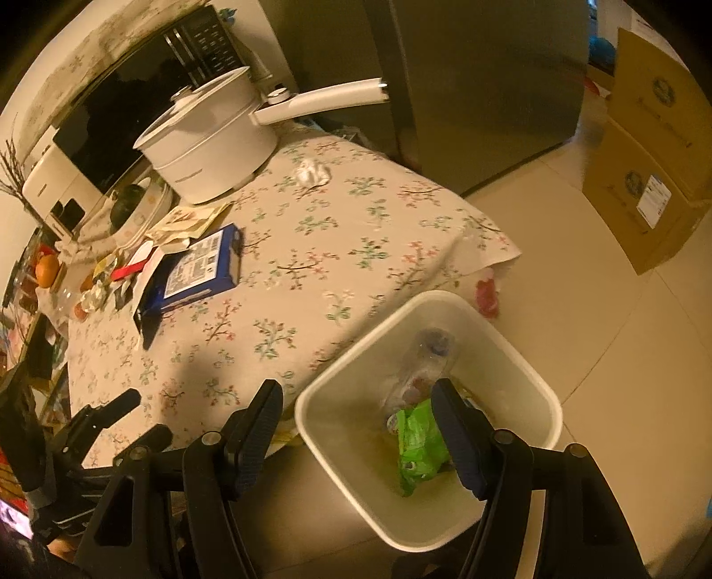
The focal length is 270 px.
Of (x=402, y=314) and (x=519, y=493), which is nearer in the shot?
(x=519, y=493)

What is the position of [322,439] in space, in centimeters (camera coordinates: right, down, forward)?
(-3.9, 13.9, 27.7)

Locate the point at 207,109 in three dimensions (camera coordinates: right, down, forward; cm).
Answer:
(-21.0, -28.4, 26.0)

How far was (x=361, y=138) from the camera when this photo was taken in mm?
579

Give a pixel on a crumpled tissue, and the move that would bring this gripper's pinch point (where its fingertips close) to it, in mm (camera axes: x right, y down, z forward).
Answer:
(314, 172), offset (-59, -224, 199)

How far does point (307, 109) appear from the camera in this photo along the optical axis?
1.036 feet

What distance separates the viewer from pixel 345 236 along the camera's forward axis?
29.3 centimetres

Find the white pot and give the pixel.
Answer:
(209, 147)

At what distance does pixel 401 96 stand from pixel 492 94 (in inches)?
9.29

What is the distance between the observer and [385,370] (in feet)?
1.221

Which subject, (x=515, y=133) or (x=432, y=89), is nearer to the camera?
(x=432, y=89)

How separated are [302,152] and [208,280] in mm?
271

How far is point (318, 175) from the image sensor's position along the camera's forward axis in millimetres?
333

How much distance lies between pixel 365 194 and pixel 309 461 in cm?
49.7

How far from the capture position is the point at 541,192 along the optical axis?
0.624 metres

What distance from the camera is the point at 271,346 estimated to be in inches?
10.09

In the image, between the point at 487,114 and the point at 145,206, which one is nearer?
the point at 145,206

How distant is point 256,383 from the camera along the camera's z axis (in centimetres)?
24.4

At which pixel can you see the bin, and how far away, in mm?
[489,364], 298 mm

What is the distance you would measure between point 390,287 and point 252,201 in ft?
0.871

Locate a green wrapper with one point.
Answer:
(418,441)

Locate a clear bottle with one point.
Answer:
(423, 361)
